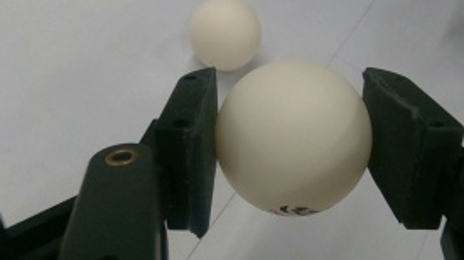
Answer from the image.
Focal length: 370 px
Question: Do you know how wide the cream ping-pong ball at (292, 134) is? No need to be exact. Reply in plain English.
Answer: In reality, the cream ping-pong ball at (292, 134) is 43 millimetres wide.

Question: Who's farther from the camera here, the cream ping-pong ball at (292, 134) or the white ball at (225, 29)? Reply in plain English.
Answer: Of the two, the cream ping-pong ball at (292, 134) and the white ball at (225, 29), the farther is the white ball.

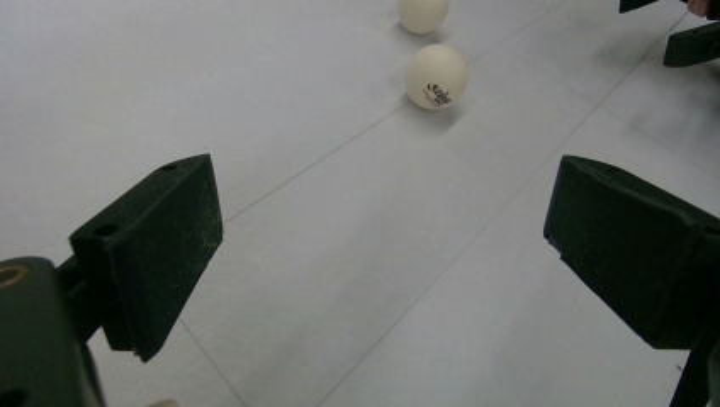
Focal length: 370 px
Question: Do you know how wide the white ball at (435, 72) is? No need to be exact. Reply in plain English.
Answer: In reality, the white ball at (435, 72) is 38 millimetres wide.

